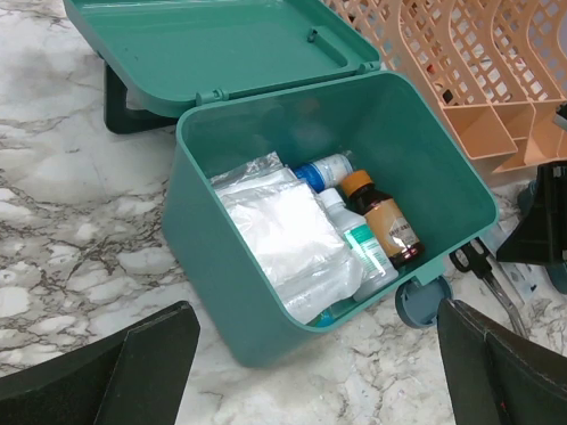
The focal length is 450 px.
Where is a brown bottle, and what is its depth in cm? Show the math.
Location: (372, 203)
Opposite edges: (352, 174), (412, 259)
Size in the image = √((412 − 352)² + (259 − 174)²) = 104 px
Actual size ≈ 9.9 cm
Distance = focal length × actual size / size in the image = 450 × 9.9 / 104 = 42.8 cm
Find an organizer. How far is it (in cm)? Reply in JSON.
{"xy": [244, 55], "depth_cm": 36.6}
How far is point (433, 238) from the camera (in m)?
0.418
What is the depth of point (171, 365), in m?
0.125
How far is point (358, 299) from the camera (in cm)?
38.2
